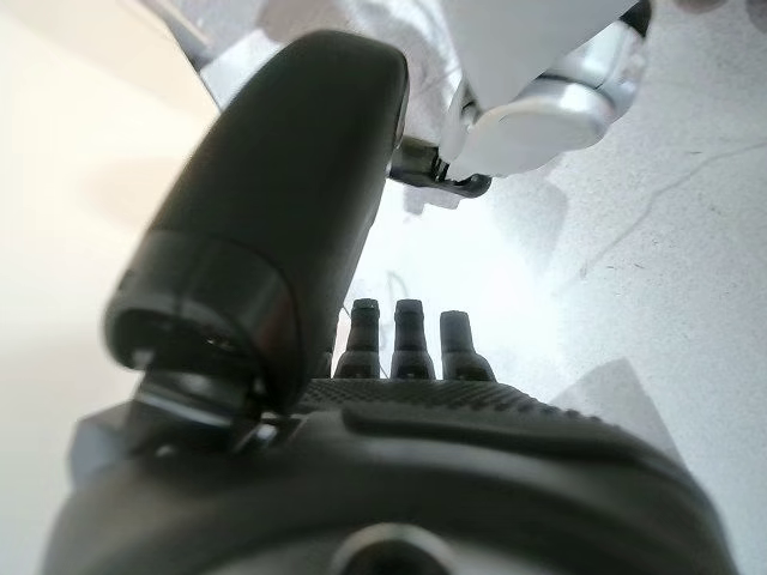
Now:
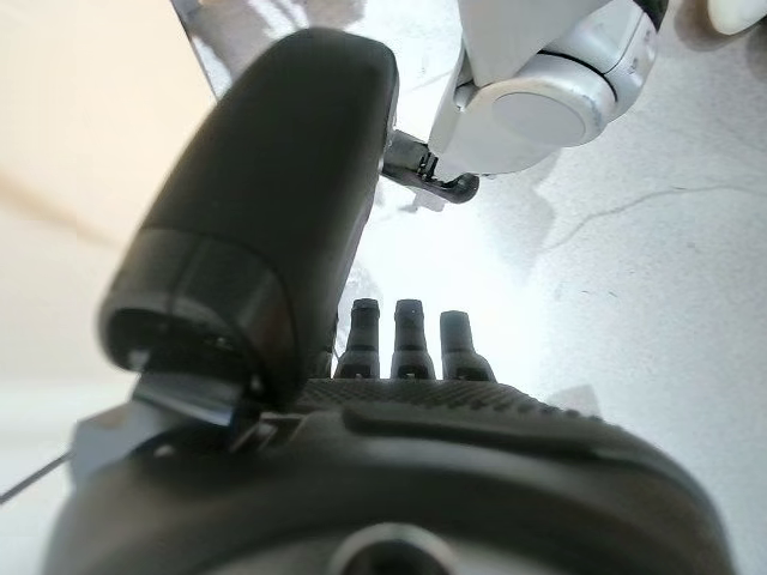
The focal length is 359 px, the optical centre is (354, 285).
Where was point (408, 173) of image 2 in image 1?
[419, 175]
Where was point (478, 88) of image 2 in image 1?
[482, 112]
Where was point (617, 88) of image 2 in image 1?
[612, 95]
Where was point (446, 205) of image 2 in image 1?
[460, 200]
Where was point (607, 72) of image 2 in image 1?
[600, 85]
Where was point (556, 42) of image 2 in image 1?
[550, 69]
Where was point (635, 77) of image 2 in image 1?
[628, 85]
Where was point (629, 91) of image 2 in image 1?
[626, 98]
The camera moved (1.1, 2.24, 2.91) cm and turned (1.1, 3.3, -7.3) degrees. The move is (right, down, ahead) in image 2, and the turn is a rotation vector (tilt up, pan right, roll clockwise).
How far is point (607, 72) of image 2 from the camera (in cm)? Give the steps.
In image 1: (600, 85)
Lens distortion: small
Without the rotation = (600, 85) rotated by (-1.1, -3.3, 7.3) degrees = (590, 131)
Parallax in y = 131 − 72 = 59 px
Pixels from centre = 131 − 285 = -154 px
Depth = (focal length × move down − pixels from centre × move ahead) / parallax = (359 × 2.24 − (-154) × 2.91) / 59 = (804.16 − (-448.14)) / 59 = 1252.3 / 59 = 21.2 cm
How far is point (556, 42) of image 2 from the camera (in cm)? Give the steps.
In image 1: (550, 69)
Lens distortion: small
Without the rotation = (550, 69) rotated by (-1.1, -3.3, 7.3) degrees = (546, 109)
Parallax in y = 109 − 42 = 67 px
Pixels from centre = 109 − 285 = -176 px
Depth = (focal length × move down − pixels from centre × move ahead) / parallax = (359 × 2.24 − (-176) × 2.91) / 67 = (804.16 − (-512.16)) / 67 = 1316.32 / 67 = 19.6 cm
